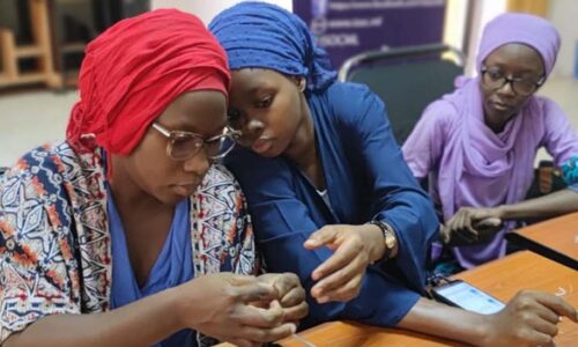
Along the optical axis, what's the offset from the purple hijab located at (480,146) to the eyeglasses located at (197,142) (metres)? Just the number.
-0.82
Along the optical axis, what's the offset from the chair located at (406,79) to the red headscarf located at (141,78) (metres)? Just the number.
-1.24
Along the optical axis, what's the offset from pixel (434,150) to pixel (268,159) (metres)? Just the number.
-0.55
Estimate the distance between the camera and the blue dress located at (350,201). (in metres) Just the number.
1.98
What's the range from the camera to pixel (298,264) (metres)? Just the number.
1.81
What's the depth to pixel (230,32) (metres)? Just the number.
1.83
